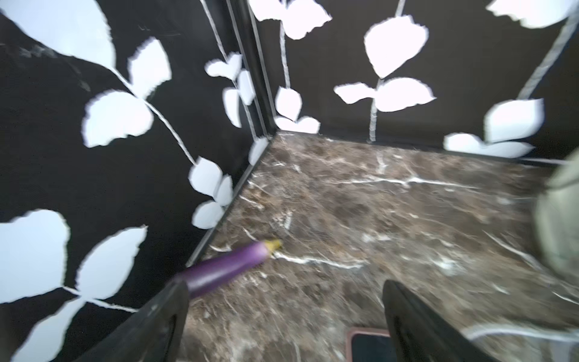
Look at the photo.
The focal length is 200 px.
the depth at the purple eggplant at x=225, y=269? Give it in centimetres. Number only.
33

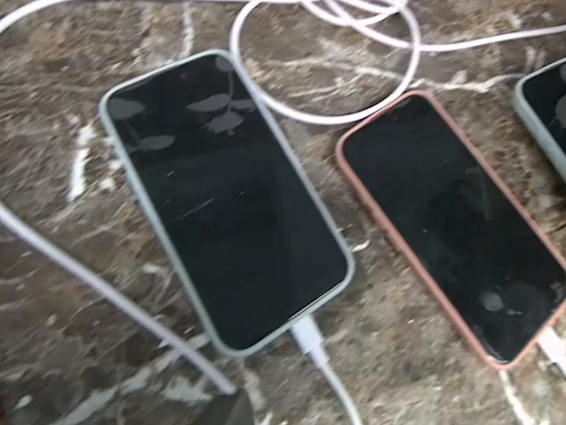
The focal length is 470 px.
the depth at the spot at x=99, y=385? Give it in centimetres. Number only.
24

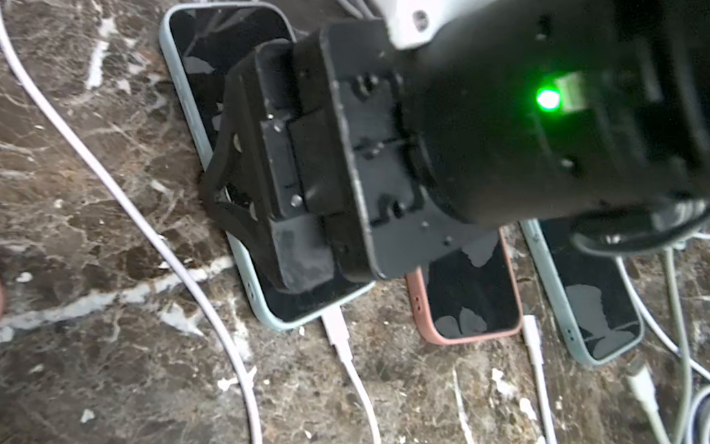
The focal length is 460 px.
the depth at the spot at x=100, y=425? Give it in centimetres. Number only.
15

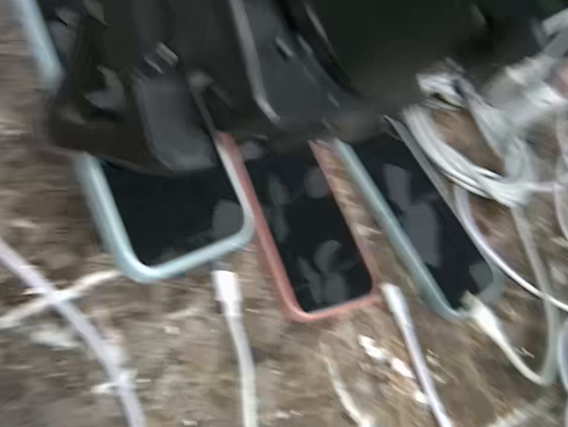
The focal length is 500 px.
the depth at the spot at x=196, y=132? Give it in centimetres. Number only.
13

